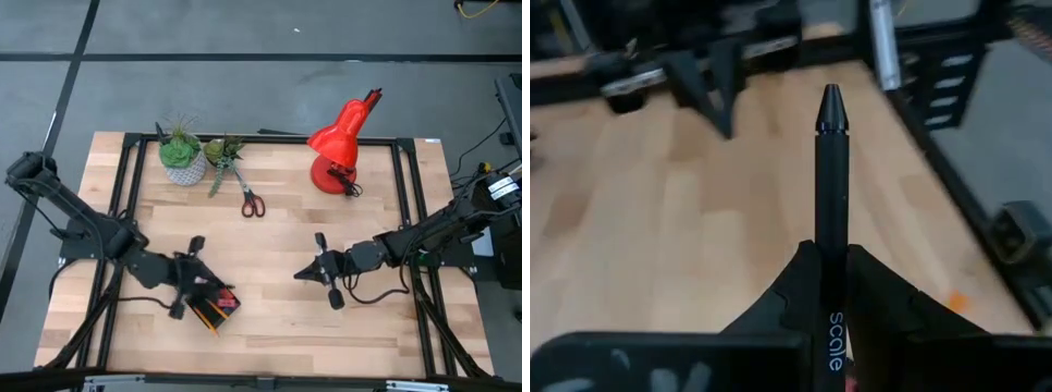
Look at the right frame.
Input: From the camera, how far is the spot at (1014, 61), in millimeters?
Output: 2162 mm
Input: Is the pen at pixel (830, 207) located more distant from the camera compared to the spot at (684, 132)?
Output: no
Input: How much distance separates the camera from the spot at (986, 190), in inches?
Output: 57.4 in
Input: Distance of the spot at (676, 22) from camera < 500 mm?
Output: yes
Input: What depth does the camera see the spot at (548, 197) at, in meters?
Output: 0.444 m
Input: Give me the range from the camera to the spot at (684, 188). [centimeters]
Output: 44.2 cm
